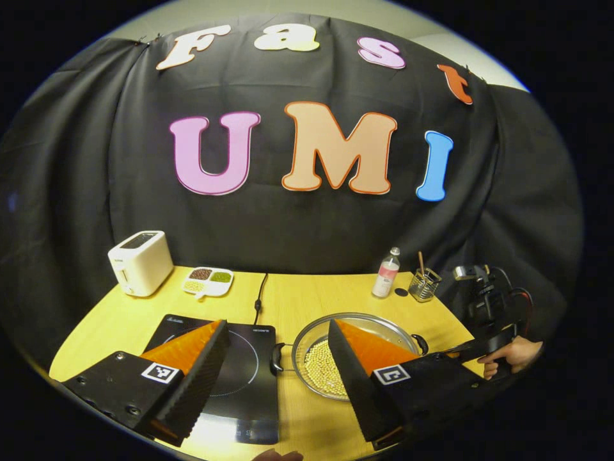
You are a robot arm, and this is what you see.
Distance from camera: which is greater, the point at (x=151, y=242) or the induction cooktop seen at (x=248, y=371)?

point at (x=151, y=242)

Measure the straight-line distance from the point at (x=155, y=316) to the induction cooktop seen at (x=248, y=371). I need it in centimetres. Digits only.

31.6

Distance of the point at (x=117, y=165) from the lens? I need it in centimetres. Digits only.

46.8

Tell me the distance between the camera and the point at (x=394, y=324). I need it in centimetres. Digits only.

39.8

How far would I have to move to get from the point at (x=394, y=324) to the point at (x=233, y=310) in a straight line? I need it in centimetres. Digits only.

41.3

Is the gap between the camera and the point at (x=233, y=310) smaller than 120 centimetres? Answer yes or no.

Yes.

